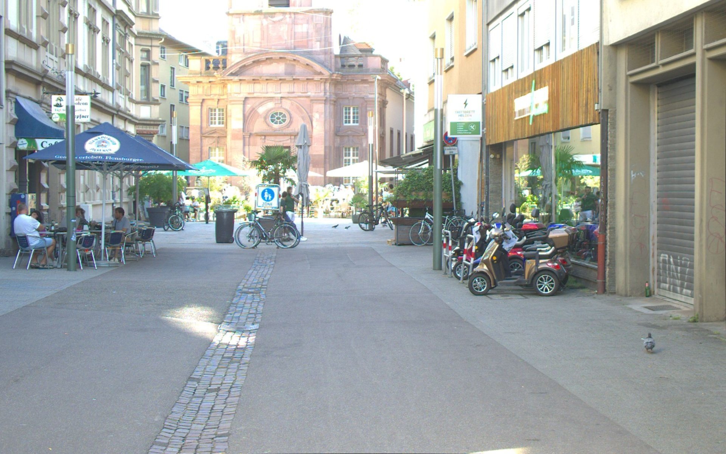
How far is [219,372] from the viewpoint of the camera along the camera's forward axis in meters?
12.0

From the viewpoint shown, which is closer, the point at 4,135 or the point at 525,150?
the point at 4,135

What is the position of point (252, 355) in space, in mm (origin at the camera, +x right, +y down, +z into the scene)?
(-1124, 1374, 13488)

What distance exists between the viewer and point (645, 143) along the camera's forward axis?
1878 cm

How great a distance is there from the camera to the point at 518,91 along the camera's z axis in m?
28.1

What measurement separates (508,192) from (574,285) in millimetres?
10892

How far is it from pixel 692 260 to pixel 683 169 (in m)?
1.35

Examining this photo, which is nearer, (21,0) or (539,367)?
(539,367)

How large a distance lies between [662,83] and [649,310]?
345 cm

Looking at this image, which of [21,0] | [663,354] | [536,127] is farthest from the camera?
[21,0]

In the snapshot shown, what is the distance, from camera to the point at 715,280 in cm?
1529

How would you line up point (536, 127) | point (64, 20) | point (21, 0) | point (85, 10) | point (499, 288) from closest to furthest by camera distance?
point (499, 288)
point (536, 127)
point (21, 0)
point (64, 20)
point (85, 10)

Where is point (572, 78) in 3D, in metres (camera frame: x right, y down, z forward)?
(3.64, -2.45, 22.26)

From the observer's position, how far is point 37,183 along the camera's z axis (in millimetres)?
32969

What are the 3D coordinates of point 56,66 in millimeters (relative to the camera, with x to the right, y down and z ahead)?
(-8043, -4100, 34240)

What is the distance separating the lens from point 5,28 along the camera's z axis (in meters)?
27.6

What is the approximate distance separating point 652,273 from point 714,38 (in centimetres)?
467

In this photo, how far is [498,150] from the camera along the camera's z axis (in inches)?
1227

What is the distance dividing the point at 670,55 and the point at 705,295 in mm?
3196

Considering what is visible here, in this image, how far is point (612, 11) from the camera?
763 inches

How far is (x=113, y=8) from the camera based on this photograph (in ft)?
151

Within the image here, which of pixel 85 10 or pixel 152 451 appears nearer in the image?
pixel 152 451

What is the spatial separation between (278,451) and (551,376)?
3973 mm
